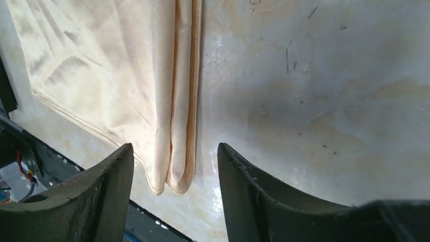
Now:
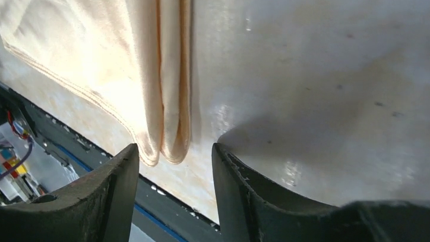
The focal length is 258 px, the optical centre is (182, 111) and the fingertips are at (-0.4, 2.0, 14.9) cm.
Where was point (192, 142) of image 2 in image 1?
[195, 176]
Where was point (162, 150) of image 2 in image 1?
[168, 181]
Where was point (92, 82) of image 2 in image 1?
[111, 124]
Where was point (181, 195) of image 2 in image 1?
[183, 228]
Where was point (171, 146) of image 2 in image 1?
[176, 179]
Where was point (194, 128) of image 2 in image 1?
[197, 164]
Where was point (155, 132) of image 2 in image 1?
[163, 164]
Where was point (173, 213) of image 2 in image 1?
out of view
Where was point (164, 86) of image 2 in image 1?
[174, 129]
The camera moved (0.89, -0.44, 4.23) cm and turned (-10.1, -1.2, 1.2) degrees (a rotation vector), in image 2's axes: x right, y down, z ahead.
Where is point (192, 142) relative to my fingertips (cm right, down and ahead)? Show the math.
Same point in image 1: (195, 176)
Lens distortion: small, but the shift is too small to rely on once the turn is undone
Depth ≈ 16.4 cm
Right of the camera = (x - centre x) * depth / focal length = (192 - 182) * 16.4 / 258 = 0.6 cm
Down from the camera = (y - centre y) * depth / focal length = (142 - 111) * 16.4 / 258 = 2.0 cm
From the fingertips = (right, down, depth) - fingertips = (0.6, 2.0, 16.4) - (-0.4, 2.0, 14.9) = (1.0, 0.0, 1.5) cm
Between the fingers? maybe
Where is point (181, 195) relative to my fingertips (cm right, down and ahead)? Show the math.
Same point in image 1: (183, 228)
Lens distortion: small
Corrected for the turn = (183, 228) rotated by (10.1, 1.2, -1.2) degrees = (190, 177)
Parallax in y = 177 - 195 = -18 px
Pixels from centre = 177 - 111 = 66 px
Depth = (focal length * move down - pixels from centre * move ahead) / parallax = (258 * (-0.44) - 66 * 4.23) / (-18) = (-113.52 - 279.18) / (-18) = -392.7 / (-18) = 21.8 cm
Right of the camera = (x - centre x) * depth / focal length = (181 - 182) * 21.8 / 258 = -0.1 cm
Down from the camera = (y - centre y) * depth / focal length = (195 - 111) * 21.8 / 258 = 7.1 cm
From the fingertips = (right, down, depth) - fingertips = (-0.1, 7.1, 21.8) - (-0.4, 2.0, 14.9) = (0.3, 5.1, 6.9) cm
Between the fingers? no
